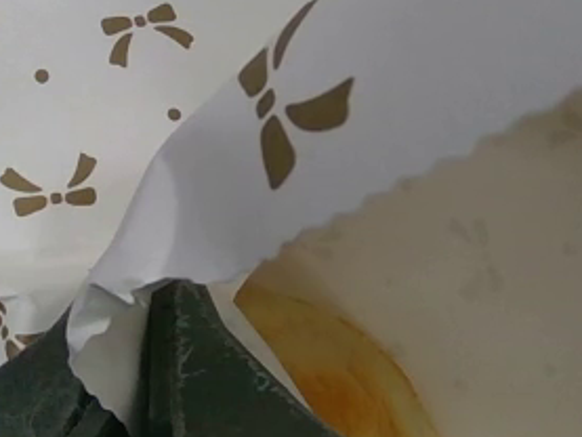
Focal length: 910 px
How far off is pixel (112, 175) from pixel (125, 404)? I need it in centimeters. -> 6.3 centimeters
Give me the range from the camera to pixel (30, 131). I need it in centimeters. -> 14.2 centimeters
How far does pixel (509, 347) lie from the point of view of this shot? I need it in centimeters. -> 19.3 centimeters
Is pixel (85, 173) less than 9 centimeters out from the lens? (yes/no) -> No
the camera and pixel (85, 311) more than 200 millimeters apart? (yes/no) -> No
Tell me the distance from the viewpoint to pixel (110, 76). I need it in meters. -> 0.147 meters
